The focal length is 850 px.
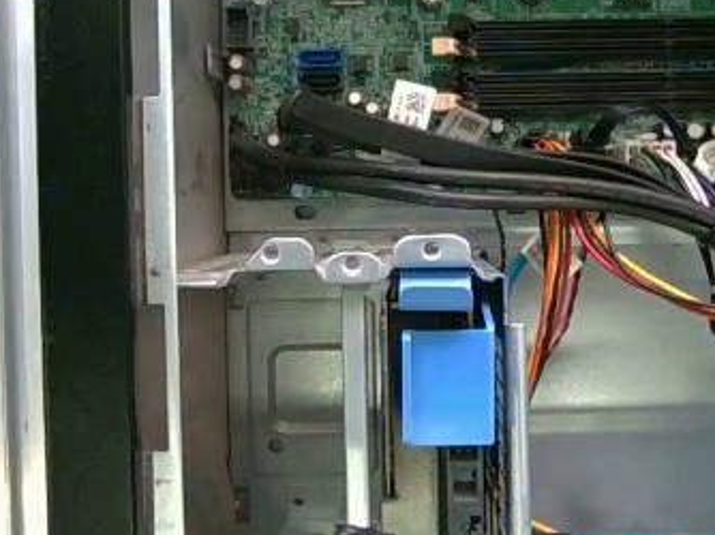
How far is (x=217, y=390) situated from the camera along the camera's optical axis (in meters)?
0.33

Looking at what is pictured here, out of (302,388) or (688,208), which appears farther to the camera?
(302,388)

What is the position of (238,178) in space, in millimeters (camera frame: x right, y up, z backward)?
(-44, 34, -320)

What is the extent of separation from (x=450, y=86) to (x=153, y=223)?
0.17m

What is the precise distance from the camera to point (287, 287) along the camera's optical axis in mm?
348

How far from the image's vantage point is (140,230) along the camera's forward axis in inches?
7.16

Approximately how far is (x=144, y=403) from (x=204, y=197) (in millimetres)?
135

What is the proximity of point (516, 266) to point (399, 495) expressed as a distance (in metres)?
0.11

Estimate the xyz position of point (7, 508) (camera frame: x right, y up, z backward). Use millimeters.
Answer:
(-146, -100, -369)

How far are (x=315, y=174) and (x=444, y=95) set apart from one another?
0.06 metres

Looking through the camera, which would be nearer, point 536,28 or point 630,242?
point 536,28

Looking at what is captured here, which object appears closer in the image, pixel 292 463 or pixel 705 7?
pixel 705 7

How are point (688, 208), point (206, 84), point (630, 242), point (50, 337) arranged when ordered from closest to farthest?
1. point (50, 337)
2. point (688, 208)
3. point (206, 84)
4. point (630, 242)

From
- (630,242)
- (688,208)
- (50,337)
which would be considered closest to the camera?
(50,337)

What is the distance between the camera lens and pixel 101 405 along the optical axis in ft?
0.59

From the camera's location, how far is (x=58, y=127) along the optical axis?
0.579 ft

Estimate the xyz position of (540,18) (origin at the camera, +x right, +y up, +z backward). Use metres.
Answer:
(0.071, 0.097, -0.321)

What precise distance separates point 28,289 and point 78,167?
0.20 meters

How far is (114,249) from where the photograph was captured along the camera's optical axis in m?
0.18

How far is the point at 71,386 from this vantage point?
180mm

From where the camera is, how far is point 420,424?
192 mm

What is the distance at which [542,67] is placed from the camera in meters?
0.32
